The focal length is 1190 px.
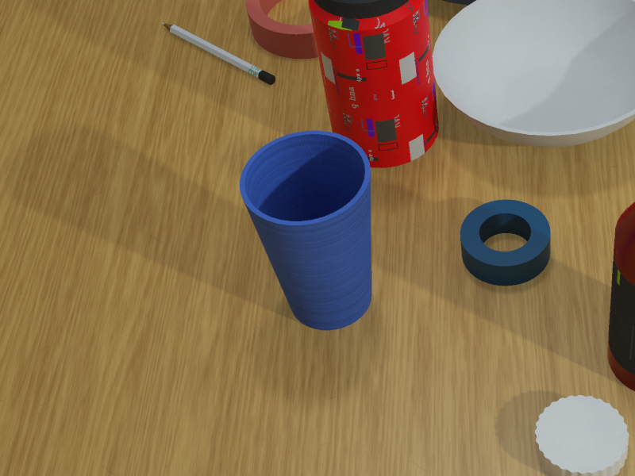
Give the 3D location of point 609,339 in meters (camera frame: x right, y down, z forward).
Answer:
(0.166, 0.058, 0.675)

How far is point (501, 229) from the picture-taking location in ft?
2.50

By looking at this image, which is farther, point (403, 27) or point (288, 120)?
point (288, 120)

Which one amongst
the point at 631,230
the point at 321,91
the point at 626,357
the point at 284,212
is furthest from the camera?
the point at 321,91

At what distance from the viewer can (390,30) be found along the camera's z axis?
28.64 inches

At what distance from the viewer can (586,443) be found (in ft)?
2.10

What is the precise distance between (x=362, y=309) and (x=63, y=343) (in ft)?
0.63

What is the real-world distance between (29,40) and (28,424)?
0.38m

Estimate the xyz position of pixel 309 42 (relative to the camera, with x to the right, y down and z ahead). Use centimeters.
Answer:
(-0.6, -14.8, 89.8)

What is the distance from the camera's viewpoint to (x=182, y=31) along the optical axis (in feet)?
3.10

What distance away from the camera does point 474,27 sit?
856 millimetres

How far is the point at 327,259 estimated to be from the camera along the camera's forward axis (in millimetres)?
674

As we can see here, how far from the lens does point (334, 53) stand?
2.455 ft

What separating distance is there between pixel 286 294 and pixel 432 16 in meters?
0.31

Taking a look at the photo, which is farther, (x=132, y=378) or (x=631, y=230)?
(x=132, y=378)

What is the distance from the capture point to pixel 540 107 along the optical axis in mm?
832

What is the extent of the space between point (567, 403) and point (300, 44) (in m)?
0.37
